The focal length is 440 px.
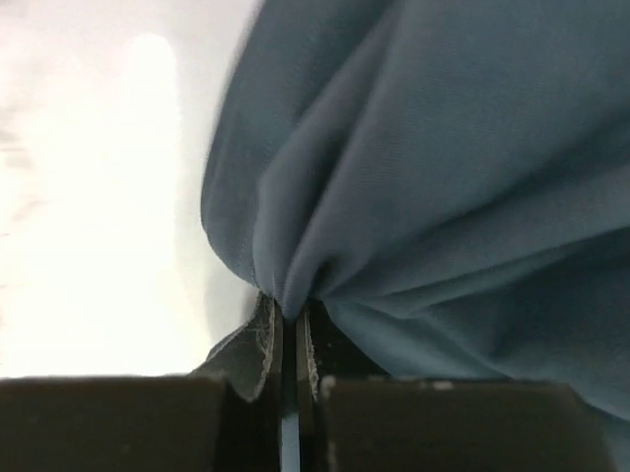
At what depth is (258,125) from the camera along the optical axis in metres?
0.15

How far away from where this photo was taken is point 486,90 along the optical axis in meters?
0.14

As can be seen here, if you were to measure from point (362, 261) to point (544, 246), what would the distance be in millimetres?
62

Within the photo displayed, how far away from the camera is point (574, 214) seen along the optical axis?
14.5 cm

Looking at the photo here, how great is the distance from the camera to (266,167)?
15.2cm

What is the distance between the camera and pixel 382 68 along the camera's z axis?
0.14m

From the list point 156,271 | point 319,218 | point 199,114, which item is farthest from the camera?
point 156,271

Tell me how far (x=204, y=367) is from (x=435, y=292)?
9.7cm

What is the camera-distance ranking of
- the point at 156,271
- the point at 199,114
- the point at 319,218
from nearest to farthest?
the point at 319,218, the point at 199,114, the point at 156,271

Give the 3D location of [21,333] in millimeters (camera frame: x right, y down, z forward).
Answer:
(-136, 45, 196)

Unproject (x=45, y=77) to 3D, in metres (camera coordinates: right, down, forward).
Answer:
(-0.097, -0.057, 0.152)

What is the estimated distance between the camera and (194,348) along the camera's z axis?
20.1cm

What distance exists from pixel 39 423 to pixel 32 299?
0.624 ft

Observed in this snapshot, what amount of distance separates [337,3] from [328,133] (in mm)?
41

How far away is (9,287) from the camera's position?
18.6cm

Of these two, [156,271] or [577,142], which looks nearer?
[577,142]

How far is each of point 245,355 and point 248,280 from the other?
0.08m

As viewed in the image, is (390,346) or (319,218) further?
(390,346)

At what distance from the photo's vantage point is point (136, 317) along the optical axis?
19.3cm

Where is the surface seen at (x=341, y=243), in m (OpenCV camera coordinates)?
(0.008, 0.002, 0.134)

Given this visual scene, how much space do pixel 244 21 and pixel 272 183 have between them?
0.06 m

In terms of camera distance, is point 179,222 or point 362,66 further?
point 179,222

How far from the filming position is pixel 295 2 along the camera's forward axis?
0.454ft
